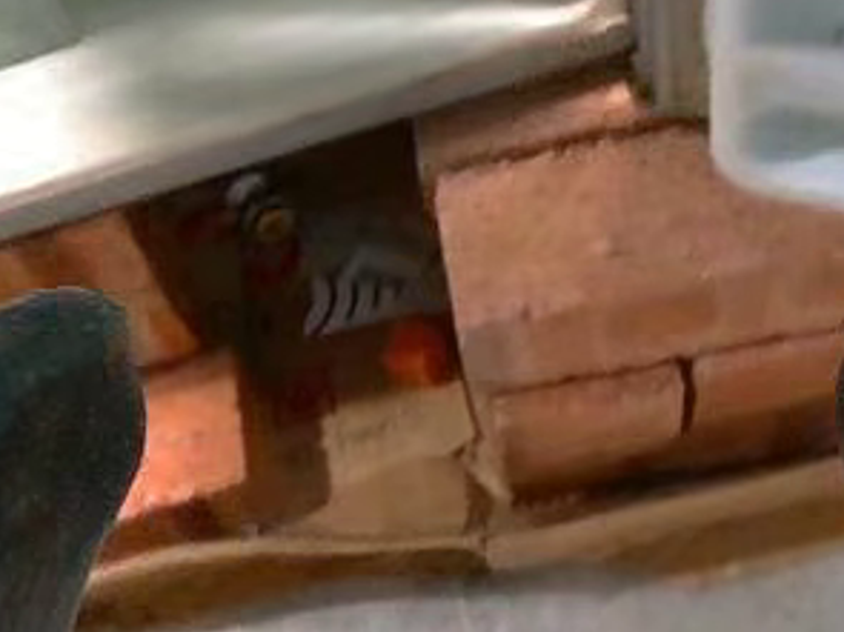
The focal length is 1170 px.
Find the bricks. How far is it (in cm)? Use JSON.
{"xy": [653, 293], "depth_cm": 51.9}
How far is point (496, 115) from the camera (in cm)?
57.2
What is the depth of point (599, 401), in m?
0.566
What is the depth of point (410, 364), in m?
0.728
